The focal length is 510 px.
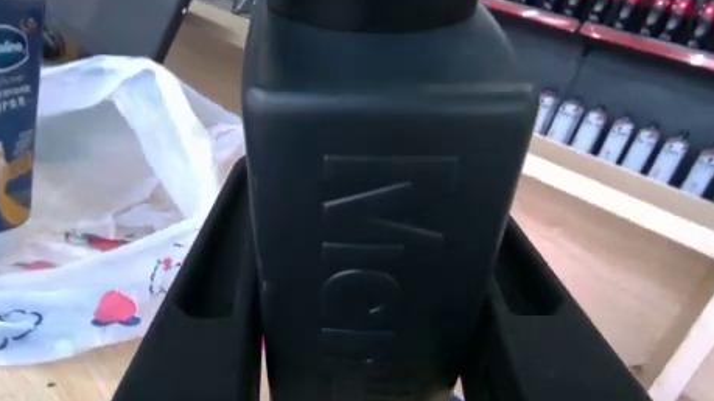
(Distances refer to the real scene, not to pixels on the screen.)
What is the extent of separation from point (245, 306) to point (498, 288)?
0.041m

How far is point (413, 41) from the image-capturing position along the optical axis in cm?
6.2

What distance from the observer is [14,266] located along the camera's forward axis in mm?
367

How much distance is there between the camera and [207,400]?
6.4 centimetres

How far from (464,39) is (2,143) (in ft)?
1.234

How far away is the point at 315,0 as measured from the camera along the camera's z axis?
0.201 ft

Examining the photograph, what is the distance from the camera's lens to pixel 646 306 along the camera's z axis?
508 mm

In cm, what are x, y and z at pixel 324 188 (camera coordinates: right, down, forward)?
(-0.4, -0.1, 6.2)

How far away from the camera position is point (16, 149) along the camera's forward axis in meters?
0.349

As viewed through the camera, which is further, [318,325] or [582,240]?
[582,240]

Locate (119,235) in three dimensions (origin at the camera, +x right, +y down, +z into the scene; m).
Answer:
(-0.211, 0.031, 0.436)

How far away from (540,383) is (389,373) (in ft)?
0.081

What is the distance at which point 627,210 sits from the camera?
1.359ft

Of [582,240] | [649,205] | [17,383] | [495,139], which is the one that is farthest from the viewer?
[582,240]

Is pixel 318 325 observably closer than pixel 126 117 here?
Yes

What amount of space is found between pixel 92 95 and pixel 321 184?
18.67 inches

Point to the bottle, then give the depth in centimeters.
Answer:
(374, 201), 6.3 centimeters

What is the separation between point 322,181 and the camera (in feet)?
0.200
